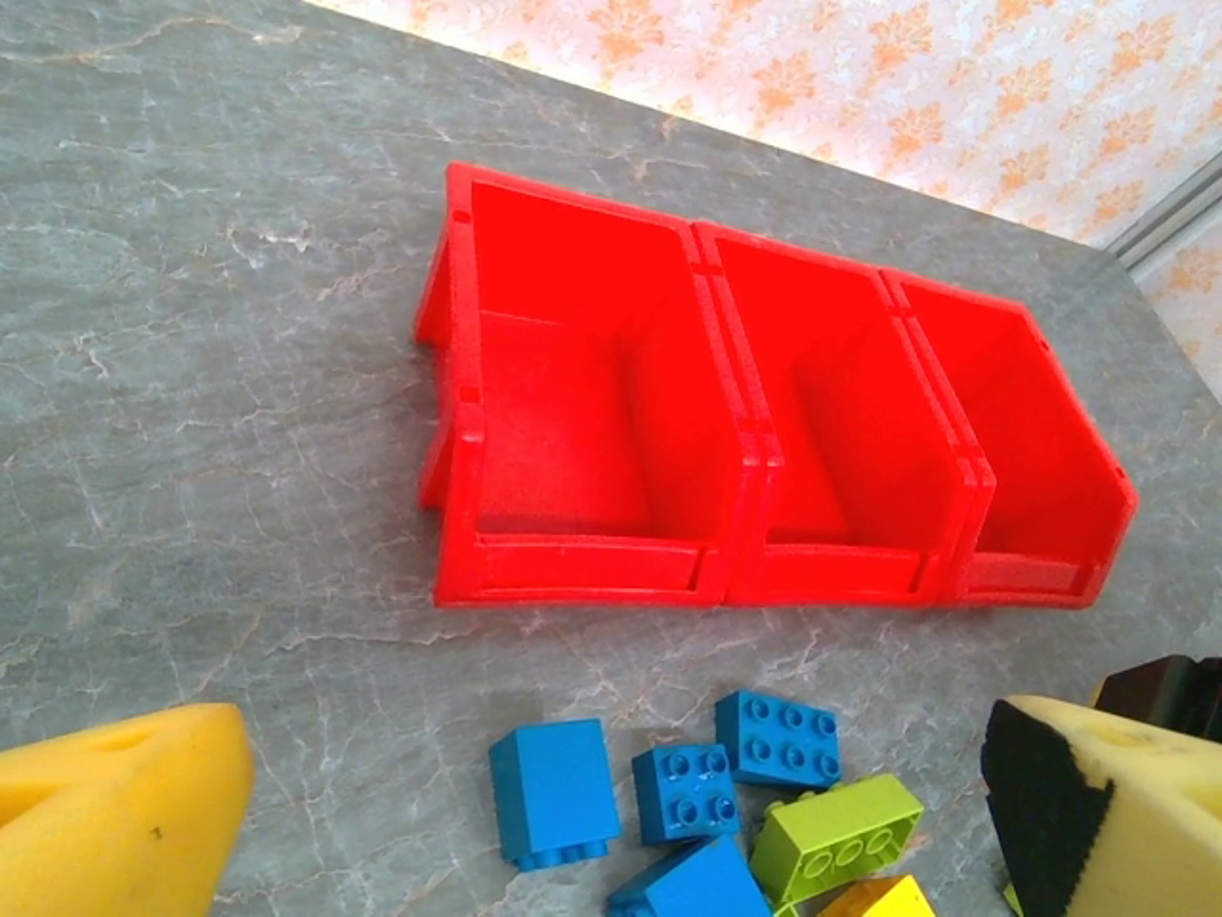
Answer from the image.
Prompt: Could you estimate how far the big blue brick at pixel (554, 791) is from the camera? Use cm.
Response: 24.7 centimeters

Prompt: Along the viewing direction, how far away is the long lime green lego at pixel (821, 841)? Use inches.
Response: 10.6 inches

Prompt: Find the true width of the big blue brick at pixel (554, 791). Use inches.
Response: 1.6 inches

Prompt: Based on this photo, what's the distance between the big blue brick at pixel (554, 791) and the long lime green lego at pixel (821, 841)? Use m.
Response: 0.101 meters

